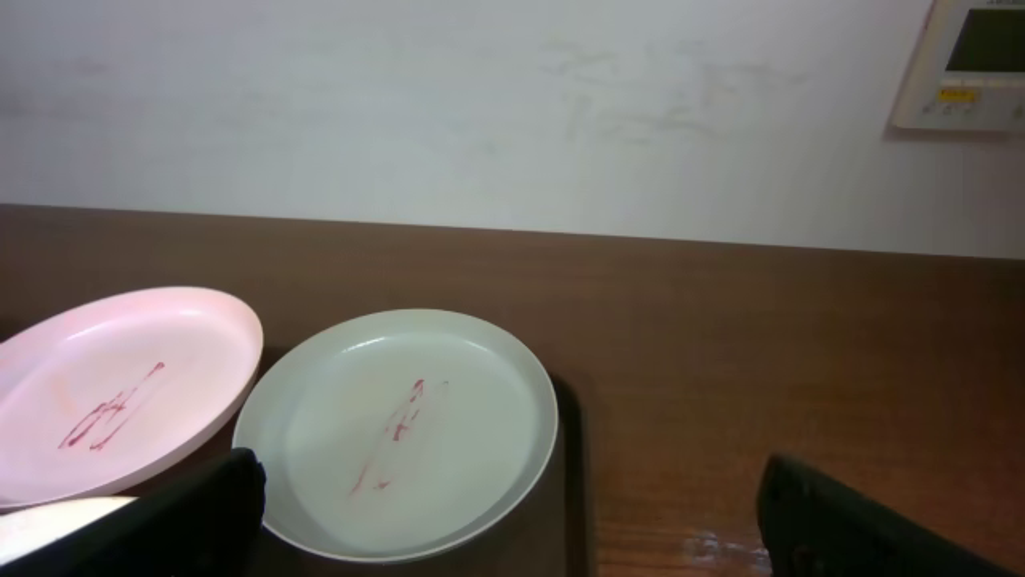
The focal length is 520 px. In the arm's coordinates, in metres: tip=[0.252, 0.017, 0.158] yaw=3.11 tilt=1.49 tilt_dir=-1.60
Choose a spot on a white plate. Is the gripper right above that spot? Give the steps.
White plate: at (396, 425)
Going straight down, the gripper lands: below the picture
Offset right in the picture ≈ -0.069 m
Offset up in the picture ≈ 0.176 m
Picture right, in the arm's axes = (cos(yaw), sin(yaw)) = (cos(3.11), sin(3.11)) = (-1.000, 0.032)
Picture up, in the arm's axes = (-sin(yaw), cos(yaw)) = (-0.032, -1.000)
Move = offset right · picture right + offset up · picture up = -0.069 · (-1.000, 0.032) + 0.176 · (-0.032, -1.000) = (0.063, -0.178) m
Goal = tip + move = (0.252, 0.017) + (0.063, -0.178) = (0.315, -0.161) m
Distance to move = √(0.063² + (-0.178)²) = 0.189 m
Lined up (within 0.02 m)? 0.189 ≥ 0.02, so no
